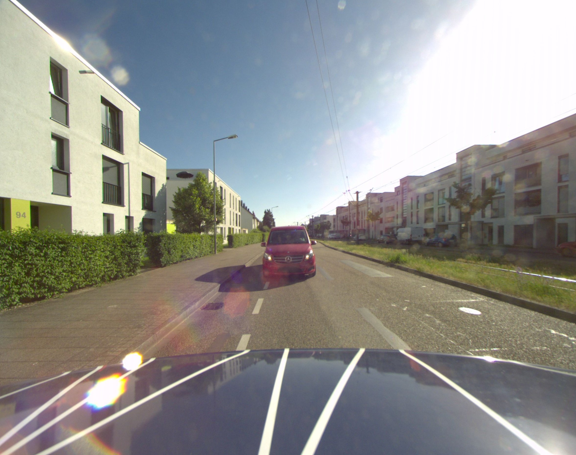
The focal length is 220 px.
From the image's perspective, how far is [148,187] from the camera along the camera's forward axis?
14.9 metres

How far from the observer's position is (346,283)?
7.17 metres

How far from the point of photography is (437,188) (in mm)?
37230

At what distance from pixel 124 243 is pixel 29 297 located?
2717 mm

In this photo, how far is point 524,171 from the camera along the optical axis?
24.9 meters

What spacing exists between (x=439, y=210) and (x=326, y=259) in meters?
32.4

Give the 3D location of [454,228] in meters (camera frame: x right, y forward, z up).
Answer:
(24.78, 33.20, -0.24)

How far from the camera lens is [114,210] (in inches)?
457

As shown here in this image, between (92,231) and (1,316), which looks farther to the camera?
(92,231)

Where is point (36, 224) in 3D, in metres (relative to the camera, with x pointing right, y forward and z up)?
(-10.26, 9.10, 0.12)

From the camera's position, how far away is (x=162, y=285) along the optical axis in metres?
6.92

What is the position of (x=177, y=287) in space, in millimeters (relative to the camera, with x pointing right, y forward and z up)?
(-3384, 6787, -1850)

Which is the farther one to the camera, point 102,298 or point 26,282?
point 102,298

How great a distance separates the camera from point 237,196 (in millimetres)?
41991

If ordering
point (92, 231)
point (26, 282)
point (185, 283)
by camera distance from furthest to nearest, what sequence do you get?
point (92, 231) > point (185, 283) > point (26, 282)

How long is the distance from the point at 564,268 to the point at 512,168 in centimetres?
2191

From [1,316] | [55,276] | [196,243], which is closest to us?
[1,316]

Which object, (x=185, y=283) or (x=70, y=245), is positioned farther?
(x=185, y=283)

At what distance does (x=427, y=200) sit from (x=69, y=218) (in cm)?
4622

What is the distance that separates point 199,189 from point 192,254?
6711 millimetres

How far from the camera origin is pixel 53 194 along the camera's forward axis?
8662mm

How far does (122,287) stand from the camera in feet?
21.6

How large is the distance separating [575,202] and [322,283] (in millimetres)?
27232
